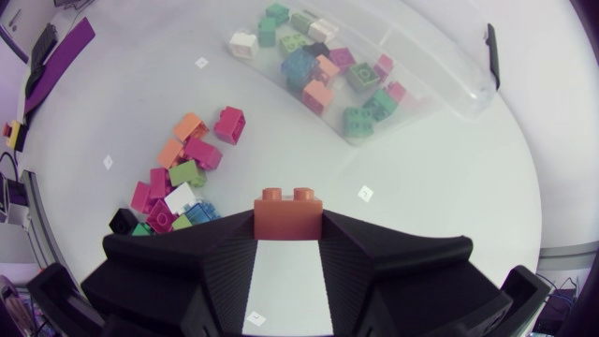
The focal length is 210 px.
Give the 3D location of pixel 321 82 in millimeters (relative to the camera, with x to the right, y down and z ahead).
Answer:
(28, -69, 186)

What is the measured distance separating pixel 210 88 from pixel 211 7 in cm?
19.5

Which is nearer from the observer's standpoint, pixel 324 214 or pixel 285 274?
pixel 324 214

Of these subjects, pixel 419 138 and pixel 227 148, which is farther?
pixel 419 138

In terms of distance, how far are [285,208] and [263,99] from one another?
0.636 ft

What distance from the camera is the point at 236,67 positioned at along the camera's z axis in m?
0.27

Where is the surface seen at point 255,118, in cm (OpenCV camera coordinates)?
(-4.2, -4.7, 24.9)

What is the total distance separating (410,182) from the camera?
0.801ft

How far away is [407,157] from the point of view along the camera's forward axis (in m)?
0.25

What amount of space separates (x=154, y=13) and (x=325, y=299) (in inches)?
22.39

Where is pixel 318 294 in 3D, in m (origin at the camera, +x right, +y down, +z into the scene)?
(0.031, 0.153, 0.202)

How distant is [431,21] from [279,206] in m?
0.57

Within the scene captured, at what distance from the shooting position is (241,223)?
0.244ft

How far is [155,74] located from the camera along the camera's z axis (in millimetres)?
258

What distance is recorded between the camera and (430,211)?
236mm

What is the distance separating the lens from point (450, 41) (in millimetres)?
346

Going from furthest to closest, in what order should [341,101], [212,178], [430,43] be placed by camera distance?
1. [430,43]
2. [212,178]
3. [341,101]

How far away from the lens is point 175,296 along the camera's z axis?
3.4 centimetres

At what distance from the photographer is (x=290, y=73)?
212 mm

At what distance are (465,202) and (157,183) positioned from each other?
417 millimetres

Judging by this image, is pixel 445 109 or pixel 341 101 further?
pixel 445 109

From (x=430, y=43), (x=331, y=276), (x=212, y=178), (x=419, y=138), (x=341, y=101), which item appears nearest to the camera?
(x=331, y=276)

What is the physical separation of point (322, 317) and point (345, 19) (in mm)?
393
